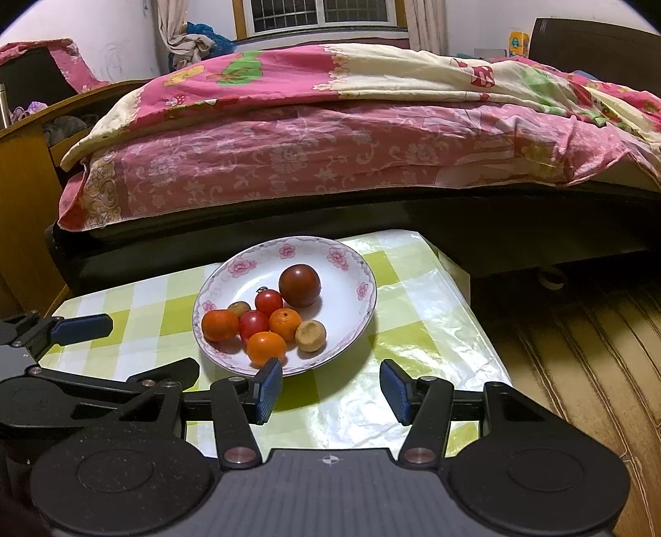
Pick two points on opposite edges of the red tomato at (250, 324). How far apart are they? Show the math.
Actual size ≈ 3.1 cm
Endpoints: (238, 331), (267, 316)
Size in the image = sqrt((267 - 238)^2 + (331 - 316)^2) = 33 px
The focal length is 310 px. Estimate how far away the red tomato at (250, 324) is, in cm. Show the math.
Distance from the camera = focal length * actual size / size in the image = 310 * 3.1 / 33 = 29.1 cm
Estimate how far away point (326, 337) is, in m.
0.268
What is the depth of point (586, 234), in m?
0.441
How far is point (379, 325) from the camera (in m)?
0.295
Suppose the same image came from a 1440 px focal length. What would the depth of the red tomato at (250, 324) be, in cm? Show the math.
Distance from the camera = focal length * actual size / size in the image = 1440 * 3.1 / 33 = 135.3 cm
